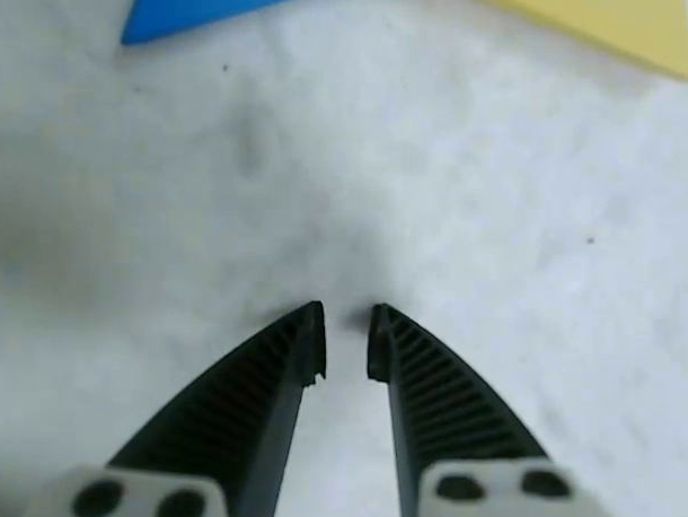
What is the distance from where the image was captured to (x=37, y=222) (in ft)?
0.380

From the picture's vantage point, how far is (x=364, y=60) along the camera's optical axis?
104 millimetres

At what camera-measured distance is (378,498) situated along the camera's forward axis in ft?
0.461

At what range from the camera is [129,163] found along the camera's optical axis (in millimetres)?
111

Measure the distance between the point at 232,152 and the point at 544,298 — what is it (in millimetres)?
79

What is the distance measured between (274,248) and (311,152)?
0.024 metres

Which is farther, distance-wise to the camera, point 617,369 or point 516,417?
point 617,369

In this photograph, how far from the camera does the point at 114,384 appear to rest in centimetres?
12.9

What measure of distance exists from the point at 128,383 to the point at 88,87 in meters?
0.070

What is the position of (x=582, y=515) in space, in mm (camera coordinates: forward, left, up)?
(68, -32, -35)

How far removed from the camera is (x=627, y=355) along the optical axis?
0.126 m

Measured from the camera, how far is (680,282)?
119mm

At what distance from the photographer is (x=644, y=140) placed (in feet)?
0.358

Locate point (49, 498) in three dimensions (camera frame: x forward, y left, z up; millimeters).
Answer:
(70, 40, -33)

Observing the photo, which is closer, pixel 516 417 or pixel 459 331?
pixel 516 417

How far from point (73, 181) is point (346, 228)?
60 millimetres

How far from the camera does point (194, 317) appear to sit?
0.403ft

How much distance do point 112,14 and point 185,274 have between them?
0.055m

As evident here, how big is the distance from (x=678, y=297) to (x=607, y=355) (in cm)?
2.1

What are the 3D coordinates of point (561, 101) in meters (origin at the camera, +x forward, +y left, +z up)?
(0.107, -0.046, 0.033)
